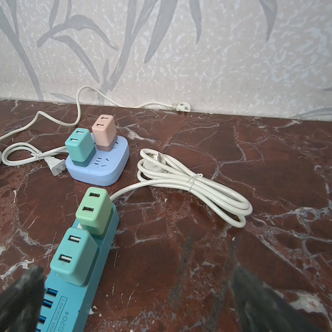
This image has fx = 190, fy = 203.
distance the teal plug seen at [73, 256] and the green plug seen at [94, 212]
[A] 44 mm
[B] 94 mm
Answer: A
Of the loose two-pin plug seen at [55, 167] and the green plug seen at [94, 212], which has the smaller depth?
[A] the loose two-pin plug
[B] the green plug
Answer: B
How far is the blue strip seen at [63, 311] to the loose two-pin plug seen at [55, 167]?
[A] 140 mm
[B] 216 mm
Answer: B
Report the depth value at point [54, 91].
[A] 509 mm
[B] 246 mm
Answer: A
